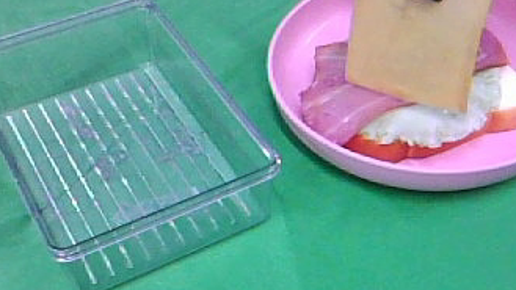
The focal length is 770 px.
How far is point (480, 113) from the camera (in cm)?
48.9
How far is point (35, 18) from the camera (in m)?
0.598
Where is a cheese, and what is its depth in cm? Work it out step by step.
Location: (413, 44)
Edge pixels: (353, 17), (477, 44)
Size in the image = sqrt((477 - 353)**2 + (44 - 17)**2) = 127 px
Physical size ~ 7.5 cm
Distance from the camera = focal length * physical size / size in the image = 770 * 7.5 / 127 = 45.5 cm
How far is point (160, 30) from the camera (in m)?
0.523
